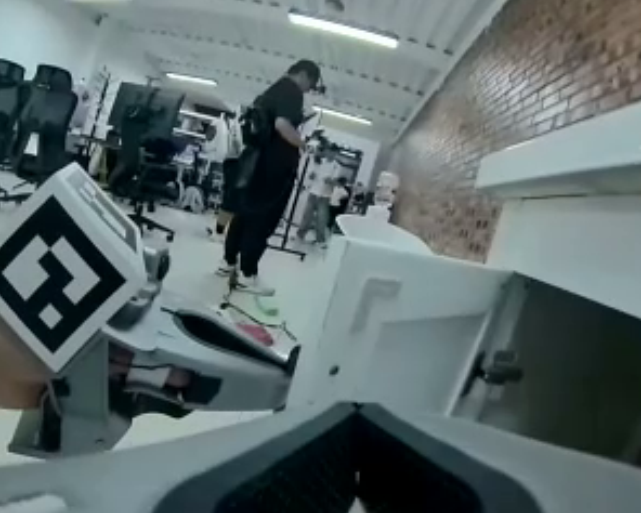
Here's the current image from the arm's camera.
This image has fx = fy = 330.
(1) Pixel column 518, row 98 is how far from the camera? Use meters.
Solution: 1.36 m
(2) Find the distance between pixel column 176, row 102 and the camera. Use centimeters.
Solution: 378 cm
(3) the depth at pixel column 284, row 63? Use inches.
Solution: 167 in
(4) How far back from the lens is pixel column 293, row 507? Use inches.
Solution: 3 in
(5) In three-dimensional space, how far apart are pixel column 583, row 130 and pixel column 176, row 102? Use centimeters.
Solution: 451 cm
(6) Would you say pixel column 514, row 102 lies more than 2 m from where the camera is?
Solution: No
